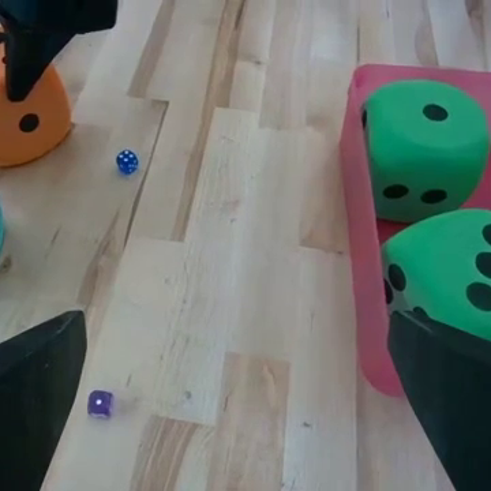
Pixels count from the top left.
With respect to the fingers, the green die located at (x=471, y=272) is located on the right.
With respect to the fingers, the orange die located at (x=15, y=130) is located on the left.
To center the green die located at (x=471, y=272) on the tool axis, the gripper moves 5.3 in to the right and 1.4 in down.
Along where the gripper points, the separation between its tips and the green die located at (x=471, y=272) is 4.8 in.
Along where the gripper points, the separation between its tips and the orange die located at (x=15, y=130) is 10.2 in.
